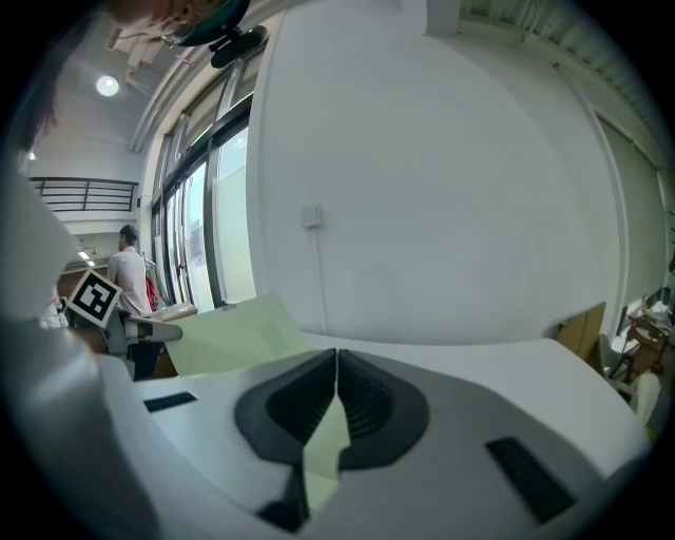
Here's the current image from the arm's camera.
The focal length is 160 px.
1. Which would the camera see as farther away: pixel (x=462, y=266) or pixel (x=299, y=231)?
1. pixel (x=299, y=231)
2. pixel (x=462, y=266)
1. pixel (x=299, y=231)
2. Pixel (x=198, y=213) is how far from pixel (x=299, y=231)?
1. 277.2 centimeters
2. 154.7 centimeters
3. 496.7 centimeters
2. 154.7 centimeters
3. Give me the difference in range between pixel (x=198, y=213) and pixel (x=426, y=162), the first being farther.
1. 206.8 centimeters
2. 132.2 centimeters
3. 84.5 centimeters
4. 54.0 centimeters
3. 84.5 centimeters
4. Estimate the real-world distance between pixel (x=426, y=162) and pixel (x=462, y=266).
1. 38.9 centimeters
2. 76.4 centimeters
1. 38.9 centimeters
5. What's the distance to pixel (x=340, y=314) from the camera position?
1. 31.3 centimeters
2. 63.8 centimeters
2. 63.8 centimeters
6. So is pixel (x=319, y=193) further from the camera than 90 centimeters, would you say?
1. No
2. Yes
1. No
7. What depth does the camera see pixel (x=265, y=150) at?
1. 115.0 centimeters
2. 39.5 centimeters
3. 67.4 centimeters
3. 67.4 centimeters
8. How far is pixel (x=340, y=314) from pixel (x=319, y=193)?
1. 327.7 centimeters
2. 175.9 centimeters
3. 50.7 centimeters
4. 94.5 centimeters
3. 50.7 centimeters
